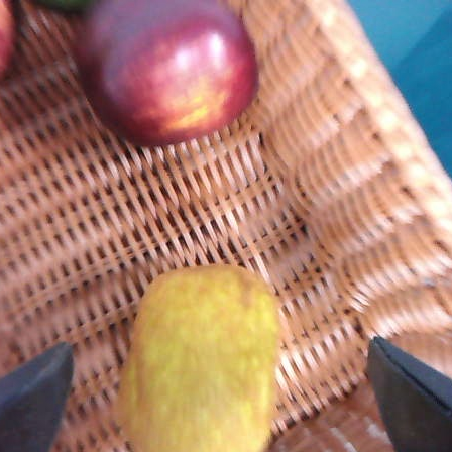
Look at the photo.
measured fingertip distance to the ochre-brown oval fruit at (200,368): 0.8 in
